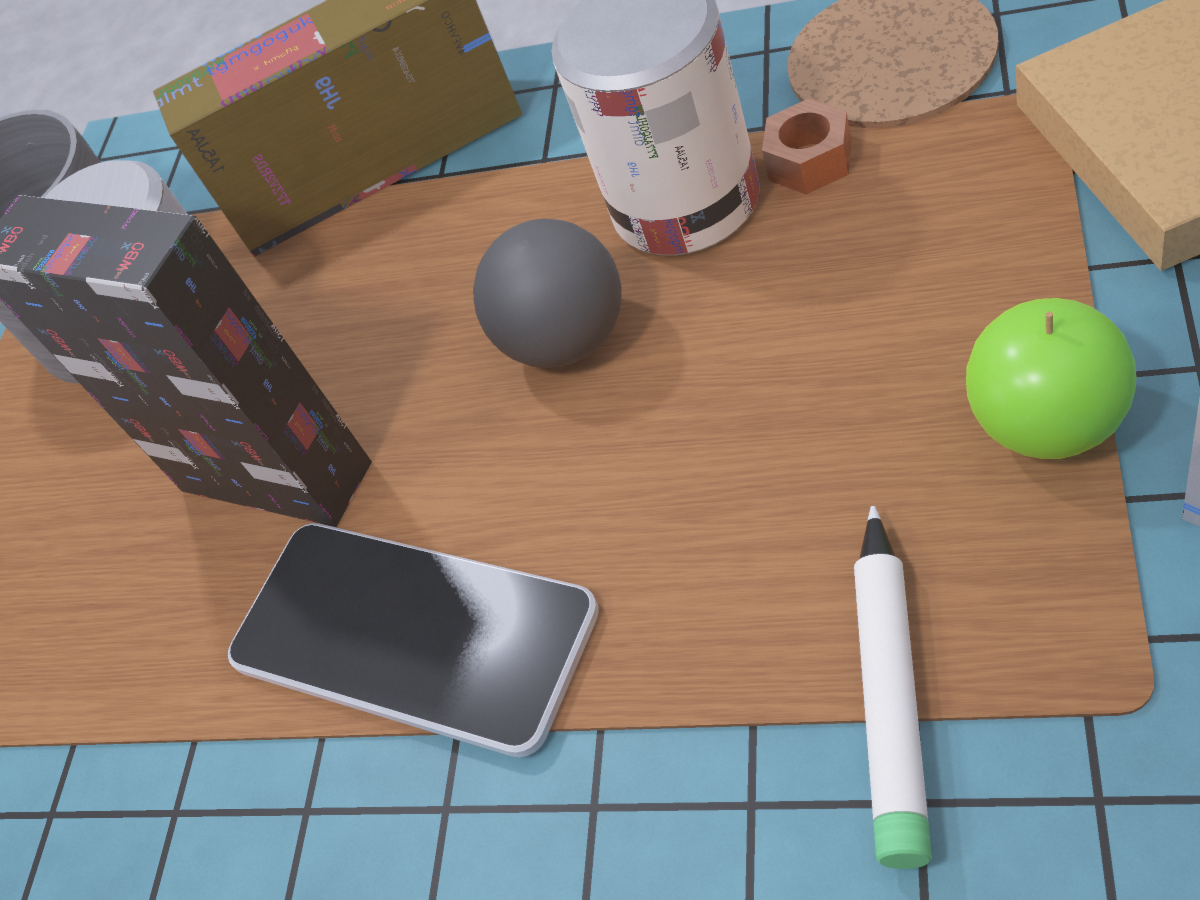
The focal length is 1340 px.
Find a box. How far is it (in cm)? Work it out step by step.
Location: (178, 354)
Endpoints: (41, 197), (341, 515)
Apparent size = sqrt((341 - 41)^2 + (515 - 197)^2) = 437 px
True size ≈ 18.1 cm
Depth = focal length * true size / apparent size = 1340 * 18.1 / 437 = 55.5 cm
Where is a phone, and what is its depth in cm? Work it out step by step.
Location: (417, 637)
Endpoints: (387, 717), (437, 552)
Apparent size = sqrt((437 - 387)^2 + (717 - 552)^2) = 172 px
True size ≈ 7.4 cm
Depth = focal length * true size / apparent size = 1340 * 7.4 / 172 = 57.7 cm
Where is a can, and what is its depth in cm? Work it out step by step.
Location: (659, 120)
Endpoints: (582, 139), (739, 102)
Apparent size = sqrt((739 - 582)^2 + (139 - 102)^2) = 161 px
True size ≈ 7.2 cm
Depth = focal length * true size / apparent size = 1340 * 7.2 / 161 = 59.9 cm
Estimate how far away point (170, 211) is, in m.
0.586
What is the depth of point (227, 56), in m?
0.681
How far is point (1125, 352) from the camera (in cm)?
49.3
